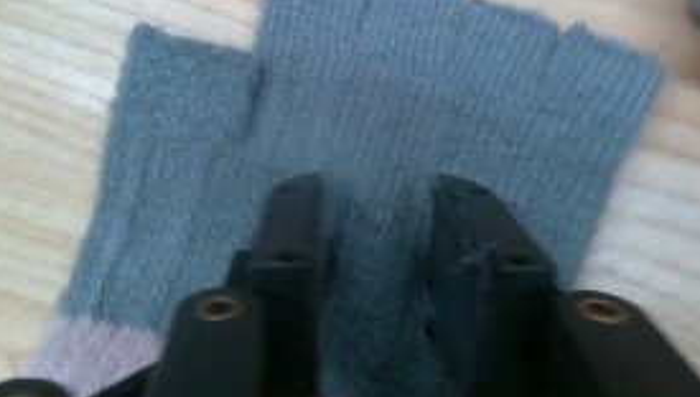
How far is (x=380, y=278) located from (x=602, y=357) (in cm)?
4.3

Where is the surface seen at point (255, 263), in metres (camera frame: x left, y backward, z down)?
(0.013, -0.073, 0.009)

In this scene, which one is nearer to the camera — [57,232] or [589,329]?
[589,329]

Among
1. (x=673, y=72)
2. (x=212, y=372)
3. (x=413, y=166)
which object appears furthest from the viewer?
(x=673, y=72)

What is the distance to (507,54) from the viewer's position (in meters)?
0.11

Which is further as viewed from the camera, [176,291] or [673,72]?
[673,72]

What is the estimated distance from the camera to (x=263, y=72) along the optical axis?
11.8 cm

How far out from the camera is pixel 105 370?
0.301 ft

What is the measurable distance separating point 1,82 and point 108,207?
60mm

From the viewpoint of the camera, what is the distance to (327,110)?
11.2cm

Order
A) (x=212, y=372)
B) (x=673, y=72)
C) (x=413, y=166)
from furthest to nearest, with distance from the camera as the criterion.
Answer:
(x=673, y=72), (x=413, y=166), (x=212, y=372)

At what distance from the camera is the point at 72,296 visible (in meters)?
0.11

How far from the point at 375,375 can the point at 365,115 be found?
0.05 meters

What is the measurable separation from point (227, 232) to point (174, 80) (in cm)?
3.7

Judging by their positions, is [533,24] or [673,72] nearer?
[533,24]

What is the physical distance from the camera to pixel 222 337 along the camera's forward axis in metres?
0.06

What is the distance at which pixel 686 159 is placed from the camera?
0.428 feet

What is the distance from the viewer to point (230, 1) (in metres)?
0.15

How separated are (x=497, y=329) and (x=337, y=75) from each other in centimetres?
6.4

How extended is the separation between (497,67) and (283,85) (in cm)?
4.4

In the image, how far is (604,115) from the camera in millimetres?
108

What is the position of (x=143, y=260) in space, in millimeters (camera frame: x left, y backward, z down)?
(37, -99, 11)

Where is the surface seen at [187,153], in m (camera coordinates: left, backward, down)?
(0.032, -0.108, -0.009)
